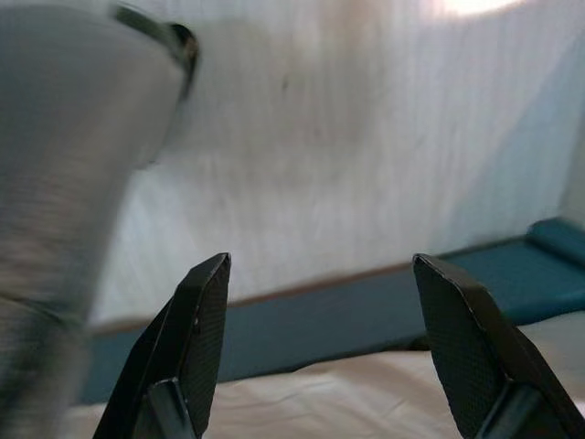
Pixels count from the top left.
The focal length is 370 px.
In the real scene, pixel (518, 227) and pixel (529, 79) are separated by 326 mm, point to point.
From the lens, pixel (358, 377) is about 457 mm away.
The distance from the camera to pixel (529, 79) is 633 mm.
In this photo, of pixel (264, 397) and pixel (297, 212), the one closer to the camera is pixel (264, 397).
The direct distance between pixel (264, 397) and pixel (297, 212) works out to 321 mm.
